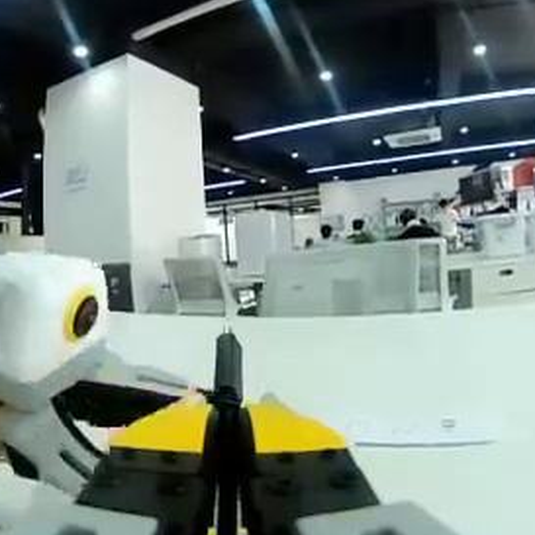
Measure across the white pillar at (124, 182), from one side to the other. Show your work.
Actual span ≈ 143.3 cm
Edge pixels: (44, 182), (202, 182)
Span in pixels = 202 - 44 = 158 px
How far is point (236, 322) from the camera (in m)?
0.989
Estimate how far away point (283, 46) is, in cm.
375.2
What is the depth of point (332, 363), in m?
0.551
